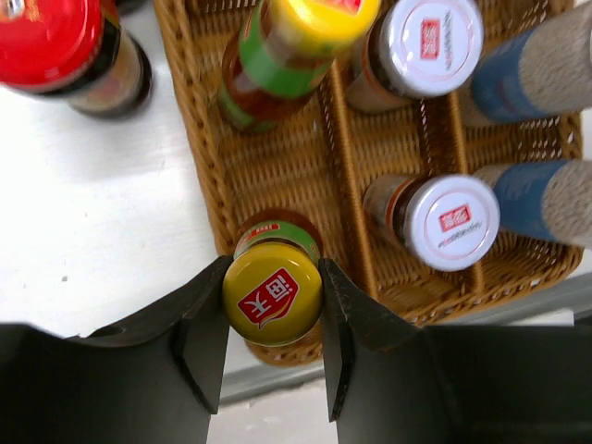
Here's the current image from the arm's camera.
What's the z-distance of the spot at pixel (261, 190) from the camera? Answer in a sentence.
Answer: From the lens, the spot at pixel (261, 190) is about 11.9 inches away.
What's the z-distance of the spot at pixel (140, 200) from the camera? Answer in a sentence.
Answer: From the lens, the spot at pixel (140, 200) is about 11.4 inches away.
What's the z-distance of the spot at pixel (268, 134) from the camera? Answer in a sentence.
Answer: From the lens, the spot at pixel (268, 134) is about 11.7 inches away.
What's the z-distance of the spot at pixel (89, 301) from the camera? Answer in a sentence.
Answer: From the lens, the spot at pixel (89, 301) is about 11.6 inches away.
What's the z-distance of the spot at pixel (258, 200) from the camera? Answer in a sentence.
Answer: From the lens, the spot at pixel (258, 200) is about 11.9 inches away.
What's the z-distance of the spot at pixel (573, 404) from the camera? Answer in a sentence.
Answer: From the lens, the spot at pixel (573, 404) is about 1.1 inches away.
